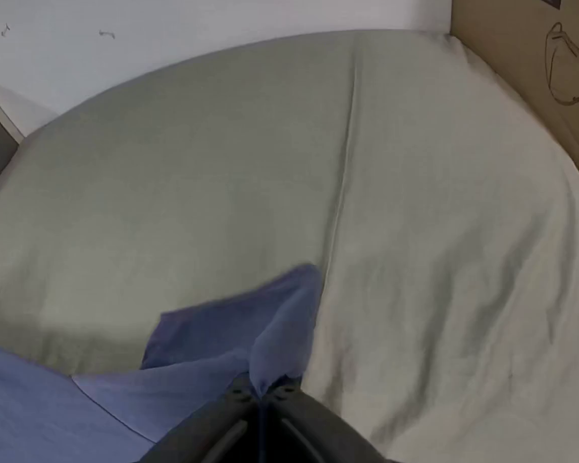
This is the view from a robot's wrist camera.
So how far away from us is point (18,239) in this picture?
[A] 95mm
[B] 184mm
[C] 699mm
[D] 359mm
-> D
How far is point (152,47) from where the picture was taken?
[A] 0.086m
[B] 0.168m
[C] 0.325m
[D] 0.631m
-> D
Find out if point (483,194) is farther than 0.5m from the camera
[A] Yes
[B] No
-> B
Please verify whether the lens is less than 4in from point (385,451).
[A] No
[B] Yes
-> A
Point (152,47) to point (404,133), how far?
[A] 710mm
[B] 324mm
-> A
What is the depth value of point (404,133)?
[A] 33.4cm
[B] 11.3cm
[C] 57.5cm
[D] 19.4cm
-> A
